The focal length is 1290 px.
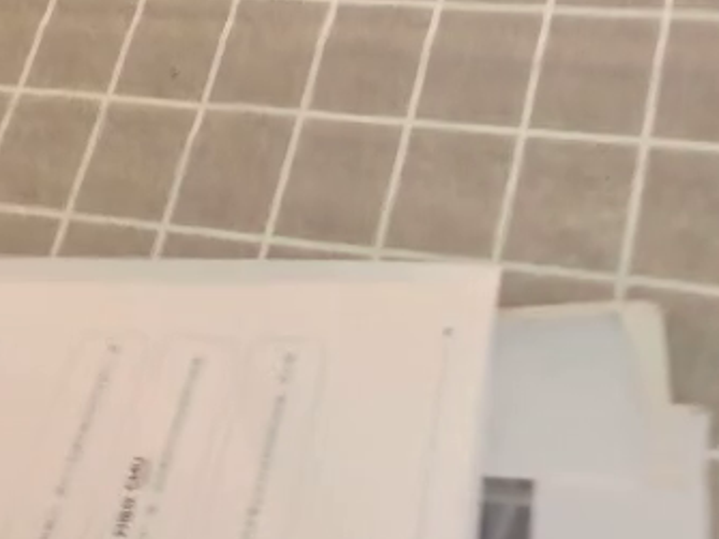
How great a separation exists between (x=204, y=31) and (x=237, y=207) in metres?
0.081

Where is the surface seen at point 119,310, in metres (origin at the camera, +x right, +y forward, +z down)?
(-0.081, 0.435, 0.014)

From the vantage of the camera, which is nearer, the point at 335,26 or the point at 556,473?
the point at 556,473

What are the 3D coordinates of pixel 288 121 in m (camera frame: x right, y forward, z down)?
(-0.025, 0.462, -0.053)

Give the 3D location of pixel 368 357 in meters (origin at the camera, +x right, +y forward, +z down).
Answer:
(0.003, 0.395, 0.027)

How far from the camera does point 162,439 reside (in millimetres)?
394

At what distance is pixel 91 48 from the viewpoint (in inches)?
19.86

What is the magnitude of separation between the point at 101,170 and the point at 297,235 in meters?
0.087

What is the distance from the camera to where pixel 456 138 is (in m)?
0.439

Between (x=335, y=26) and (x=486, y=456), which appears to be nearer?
(x=486, y=456)

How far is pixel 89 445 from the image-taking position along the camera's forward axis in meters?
0.399

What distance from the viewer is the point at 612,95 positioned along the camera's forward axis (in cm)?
42.8

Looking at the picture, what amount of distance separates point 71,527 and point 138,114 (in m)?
0.168

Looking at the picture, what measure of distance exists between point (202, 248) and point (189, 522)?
0.111m

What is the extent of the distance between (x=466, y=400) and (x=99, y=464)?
0.370ft

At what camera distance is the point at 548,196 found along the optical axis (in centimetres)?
41.9

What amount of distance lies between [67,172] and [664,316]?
22.6 cm

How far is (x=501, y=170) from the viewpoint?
1.405ft

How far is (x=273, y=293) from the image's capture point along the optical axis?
42.4cm

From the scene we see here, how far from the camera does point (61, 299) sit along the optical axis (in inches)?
17.50
